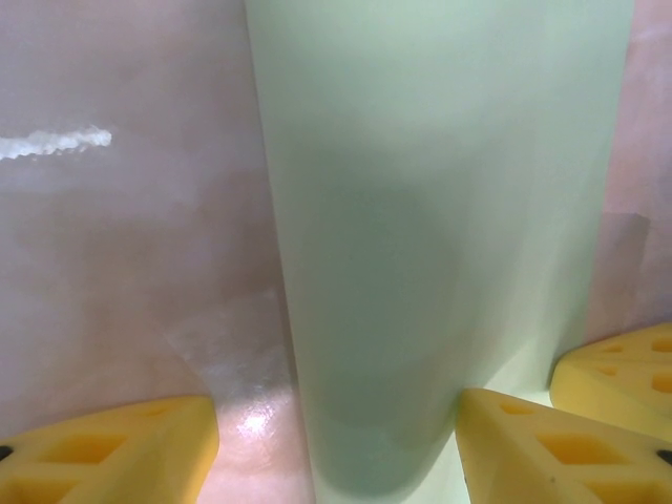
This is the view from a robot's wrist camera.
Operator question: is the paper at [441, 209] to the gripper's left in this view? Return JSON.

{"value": false}

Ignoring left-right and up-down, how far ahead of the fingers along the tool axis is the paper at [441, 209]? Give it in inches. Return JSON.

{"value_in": 0.2}

